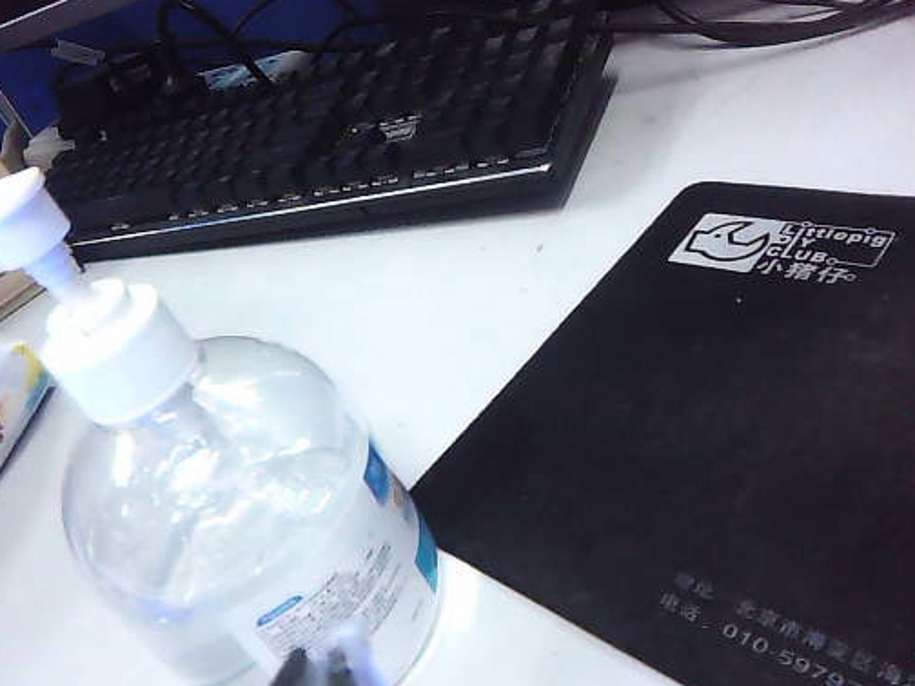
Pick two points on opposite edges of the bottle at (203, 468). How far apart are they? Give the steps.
True size: about 13.2 cm
Edges: (8, 178), (320, 641)
Apparent size = sqrt((320 - 8)^2 + (641 - 178)^2) = 558 px
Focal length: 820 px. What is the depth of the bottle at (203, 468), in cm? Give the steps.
Distance = focal length * true size / apparent size = 820 * 13.2 / 558 = 19.4 cm
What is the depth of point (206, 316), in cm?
45.0
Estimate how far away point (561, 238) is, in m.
0.377
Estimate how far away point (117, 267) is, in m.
0.545
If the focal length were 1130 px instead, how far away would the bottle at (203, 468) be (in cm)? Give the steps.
Distance = focal length * true size / apparent size = 1130 * 13.2 / 558 = 26.7 cm
